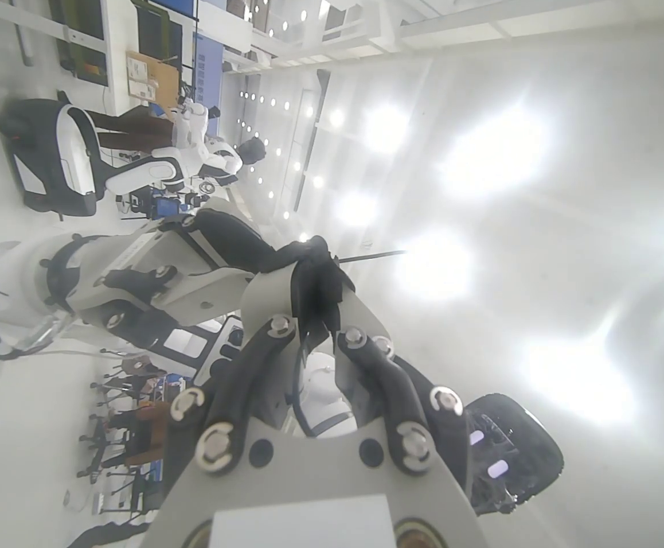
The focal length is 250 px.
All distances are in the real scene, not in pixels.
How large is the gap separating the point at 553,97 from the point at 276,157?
263.46 inches

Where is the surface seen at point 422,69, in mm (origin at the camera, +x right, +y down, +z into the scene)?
(2030, -4608, 5795)

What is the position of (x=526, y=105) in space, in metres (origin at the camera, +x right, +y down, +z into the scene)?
(3.407, -2.966, 4.608)

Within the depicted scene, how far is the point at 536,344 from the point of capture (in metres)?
4.24

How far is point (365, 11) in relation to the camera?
5.79 metres

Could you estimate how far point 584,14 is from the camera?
13.570ft

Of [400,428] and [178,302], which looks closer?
[400,428]

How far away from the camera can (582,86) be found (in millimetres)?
4185

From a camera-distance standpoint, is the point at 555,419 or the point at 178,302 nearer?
the point at 178,302

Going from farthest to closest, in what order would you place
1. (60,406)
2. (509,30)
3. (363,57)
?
(363,57) > (509,30) > (60,406)

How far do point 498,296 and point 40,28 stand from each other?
5.65 m

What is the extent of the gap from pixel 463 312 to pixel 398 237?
6.709 feet

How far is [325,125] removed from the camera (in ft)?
23.94

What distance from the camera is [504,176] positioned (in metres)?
4.68

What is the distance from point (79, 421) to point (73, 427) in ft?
0.53

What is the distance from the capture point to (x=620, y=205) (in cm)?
378.6

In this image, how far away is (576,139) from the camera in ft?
13.64
